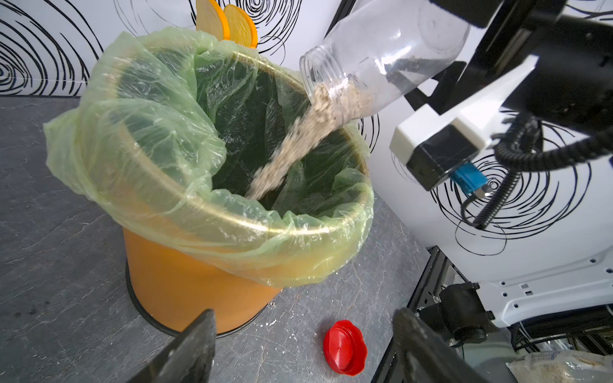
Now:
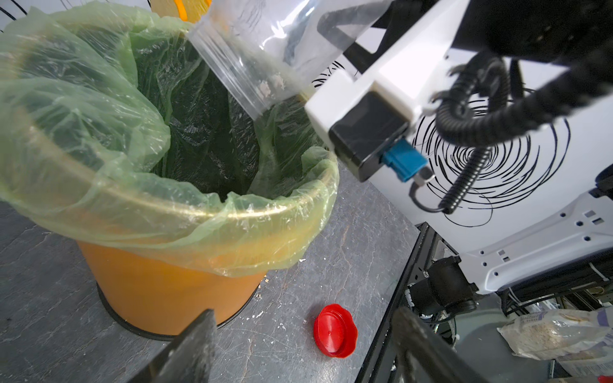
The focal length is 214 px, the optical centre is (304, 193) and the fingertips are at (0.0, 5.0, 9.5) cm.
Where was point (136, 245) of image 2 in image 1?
[204, 252]
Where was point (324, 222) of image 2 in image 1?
[361, 244]
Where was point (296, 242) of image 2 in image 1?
[334, 260]
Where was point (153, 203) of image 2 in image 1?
[229, 217]
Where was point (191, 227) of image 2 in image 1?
[257, 241]
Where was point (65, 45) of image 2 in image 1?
[150, 67]
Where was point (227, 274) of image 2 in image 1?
[270, 284]
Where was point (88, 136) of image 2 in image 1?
[180, 154]
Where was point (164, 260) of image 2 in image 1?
[217, 265]
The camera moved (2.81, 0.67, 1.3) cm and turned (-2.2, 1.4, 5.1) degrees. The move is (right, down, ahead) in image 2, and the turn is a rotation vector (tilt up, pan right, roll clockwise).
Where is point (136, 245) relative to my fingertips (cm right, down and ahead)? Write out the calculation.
Same point in image 1: (204, 252)
Lens distortion: small
With the camera's turn undone = (204, 252) rotated by (2.2, -1.4, -5.1) degrees = (204, 253)
Shift in x = 204 - 136 = 68 px
Pixels from centre = 204 - 304 = -100 px
Depth = (focal length * move right - pixels from centre * move ahead) / shift = (214 * 2.81 - (-100) * 1.3) / 68 = (601.34 - (-130)) / 68 = 731.34 / 68 = 10.8 cm
Right of the camera = (x - centre x) * depth / focal length = (136 - 304) * 10.8 / 214 = -8.5 cm
Down from the camera = (y - centre y) * depth / focal length = (245 - 193) * 10.8 / 214 = 2.6 cm
From the fingertips = (right, down, depth) - fingertips = (-8.5, 2.6, 10.8) - (0.0, 5.0, 9.5) = (-8.5, -2.4, 1.3) cm
Between the fingers? no
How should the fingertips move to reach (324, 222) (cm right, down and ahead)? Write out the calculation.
Same point in image 1: (361, 244)
Lens distortion: small
With the camera's turn undone = (361, 244) rotated by (2.2, -1.4, -5.1) degrees = (359, 230)
Shift in x = 359 - 324 = 35 px
Pixels from centre = 359 - 304 = 55 px
Depth = (focal length * move right - pixels from centre * move ahead) / shift = (214 * 2.81 - 55 * 1.3) / 35 = (601.34 - 71.5) / 35 = 529.84 / 35 = 15.1 cm
Right of the camera = (x - centre x) * depth / focal length = (324 - 304) * 15.1 / 214 = 1.4 cm
Down from the camera = (y - centre y) * depth / focal length = (222 - 193) * 15.1 / 214 = 2.0 cm
From the fingertips = (right, down, depth) - fingertips = (1.4, 2.0, 15.1) - (0.0, 5.0, 9.5) = (1.4, -3.0, 5.6) cm
Between the fingers? no
